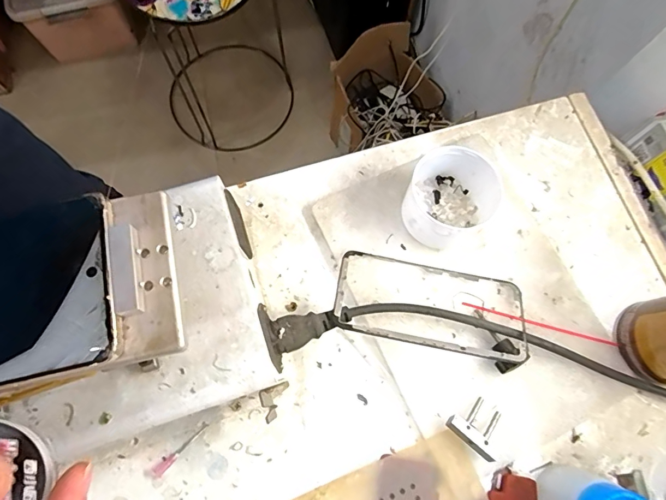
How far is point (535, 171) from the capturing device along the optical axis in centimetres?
36.8

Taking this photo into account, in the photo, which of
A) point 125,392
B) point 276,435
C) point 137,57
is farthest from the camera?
point 137,57

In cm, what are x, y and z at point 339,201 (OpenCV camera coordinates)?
(0.6, -4.0, 34.9)

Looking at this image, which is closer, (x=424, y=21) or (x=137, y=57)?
(x=424, y=21)

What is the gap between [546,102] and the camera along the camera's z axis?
1.251 feet

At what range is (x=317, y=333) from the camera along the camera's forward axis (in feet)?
0.983

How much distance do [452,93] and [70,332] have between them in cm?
103.8

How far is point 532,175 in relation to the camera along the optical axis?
1.202 feet

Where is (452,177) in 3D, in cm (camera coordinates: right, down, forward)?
(9.7, -5.9, 34.4)

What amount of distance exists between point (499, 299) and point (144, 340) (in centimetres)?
25.7

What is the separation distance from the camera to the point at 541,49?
692mm

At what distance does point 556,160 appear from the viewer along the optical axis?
37.1cm

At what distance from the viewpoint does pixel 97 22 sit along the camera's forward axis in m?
1.112

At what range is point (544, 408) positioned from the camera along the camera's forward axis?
0.311m

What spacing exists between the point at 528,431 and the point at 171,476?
25.6cm

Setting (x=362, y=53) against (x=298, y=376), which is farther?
(x=362, y=53)

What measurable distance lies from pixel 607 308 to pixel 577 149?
13.9cm

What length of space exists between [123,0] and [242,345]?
1.292m

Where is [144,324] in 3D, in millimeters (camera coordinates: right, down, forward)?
(-79, 31, 179)

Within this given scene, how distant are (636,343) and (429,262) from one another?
158mm

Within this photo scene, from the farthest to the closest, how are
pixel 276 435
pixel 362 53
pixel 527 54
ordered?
1. pixel 362 53
2. pixel 527 54
3. pixel 276 435

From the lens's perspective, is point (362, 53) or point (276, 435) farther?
point (362, 53)

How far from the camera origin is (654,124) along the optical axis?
1.102 feet
